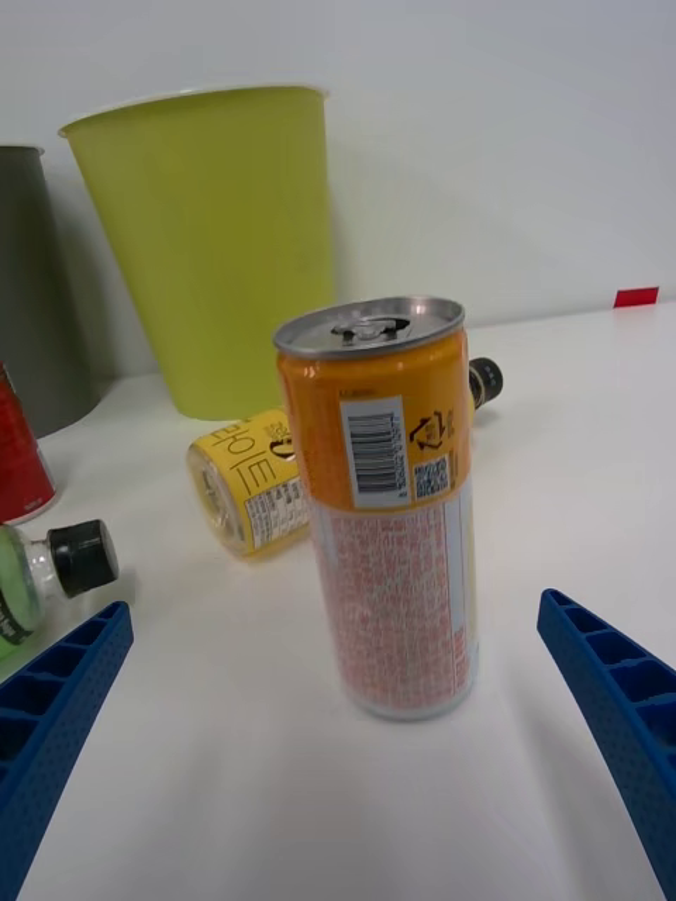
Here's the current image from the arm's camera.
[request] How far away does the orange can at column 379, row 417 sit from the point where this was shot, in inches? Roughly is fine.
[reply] Roughly 5 in.
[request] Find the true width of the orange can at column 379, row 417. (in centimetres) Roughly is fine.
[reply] Roughly 5 cm.
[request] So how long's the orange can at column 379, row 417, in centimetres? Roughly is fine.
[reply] Roughly 14 cm.
